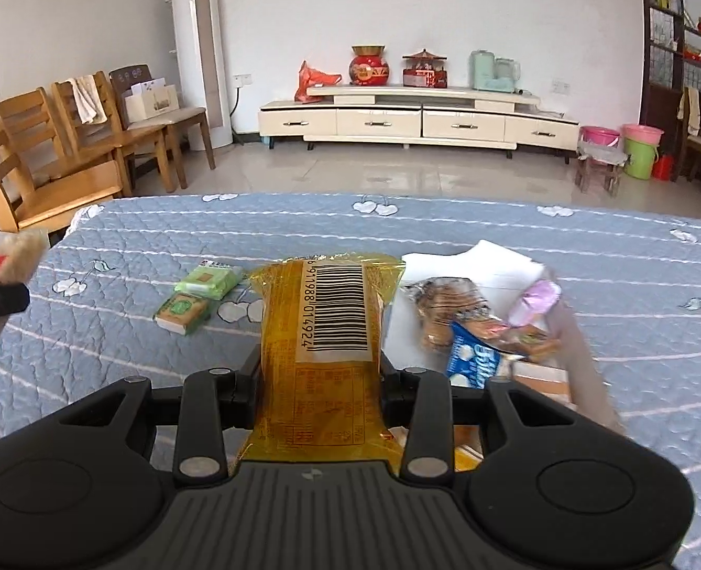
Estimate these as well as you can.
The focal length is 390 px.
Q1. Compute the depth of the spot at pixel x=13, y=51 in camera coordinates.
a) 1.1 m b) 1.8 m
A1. a

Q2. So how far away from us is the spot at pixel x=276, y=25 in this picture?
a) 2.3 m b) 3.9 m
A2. a

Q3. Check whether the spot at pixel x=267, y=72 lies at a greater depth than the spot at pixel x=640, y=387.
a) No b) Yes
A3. b

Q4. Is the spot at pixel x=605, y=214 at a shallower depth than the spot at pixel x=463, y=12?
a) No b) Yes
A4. b

